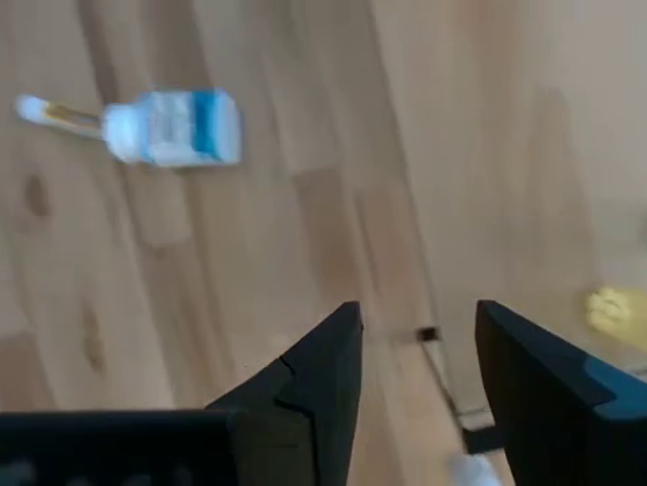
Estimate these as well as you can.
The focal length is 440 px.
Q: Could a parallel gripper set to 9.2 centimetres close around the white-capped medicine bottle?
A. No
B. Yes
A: B
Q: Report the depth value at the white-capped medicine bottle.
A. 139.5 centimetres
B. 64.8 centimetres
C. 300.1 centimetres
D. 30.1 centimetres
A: D
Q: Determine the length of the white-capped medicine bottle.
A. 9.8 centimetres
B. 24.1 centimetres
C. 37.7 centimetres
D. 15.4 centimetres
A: A
